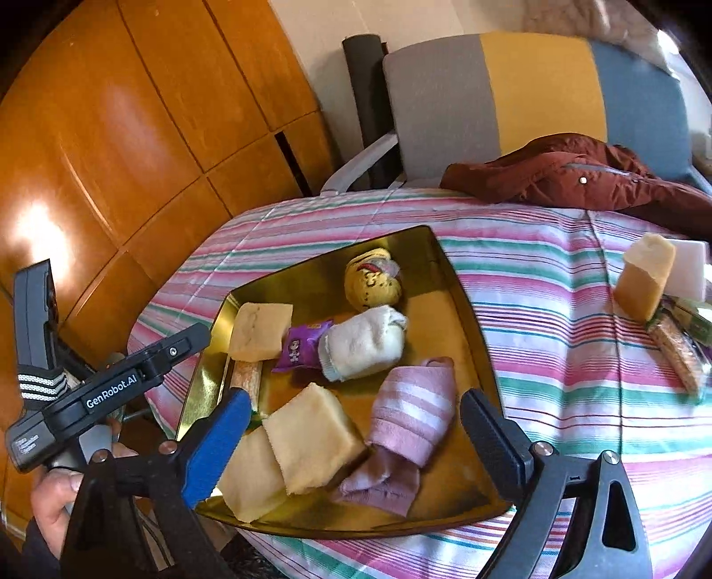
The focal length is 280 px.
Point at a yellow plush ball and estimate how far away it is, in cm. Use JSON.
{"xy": [372, 284], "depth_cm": 25.8}
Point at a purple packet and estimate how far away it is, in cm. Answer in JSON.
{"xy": [300, 350], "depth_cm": 25.4}
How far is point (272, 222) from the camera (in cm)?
59.2
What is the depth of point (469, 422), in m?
0.099
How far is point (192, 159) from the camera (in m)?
0.723
